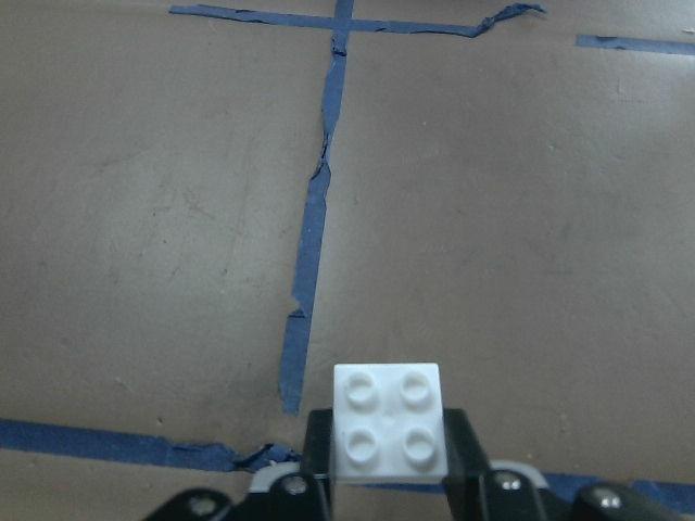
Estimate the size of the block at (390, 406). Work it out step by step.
True span ≈ 3.2 cm
Opposite edges: (390, 364), (390, 482)
Span in pixels = 482 − 364 = 118 px
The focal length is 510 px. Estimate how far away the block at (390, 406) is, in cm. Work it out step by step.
Distance from the camera = focal length × true span ÷ span in pixels = 510 × 3.2 ÷ 118 = 13.8 cm
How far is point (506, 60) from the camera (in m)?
0.28
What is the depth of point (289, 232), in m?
0.23
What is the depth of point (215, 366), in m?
0.20
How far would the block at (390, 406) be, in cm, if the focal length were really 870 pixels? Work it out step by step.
Distance from the camera = focal length × true span ÷ span in pixels = 870 × 3.2 ÷ 118 = 23.6 cm
